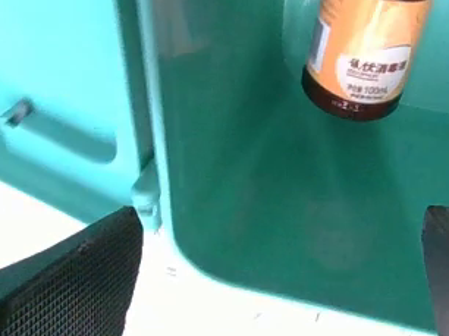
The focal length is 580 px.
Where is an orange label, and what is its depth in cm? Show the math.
Pixel: (366, 38)
Edges: (316, 30), (411, 54)
Span in the image = sqrt((411 - 316)^2 + (54 - 30)^2) = 98 px
Physical span ≈ 3.8 cm
Distance from the camera = focal length * physical span / span in the image = 580 * 3.8 / 98 = 22.5 cm
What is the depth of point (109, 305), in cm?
12.3
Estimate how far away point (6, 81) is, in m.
0.233
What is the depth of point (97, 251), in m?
0.116
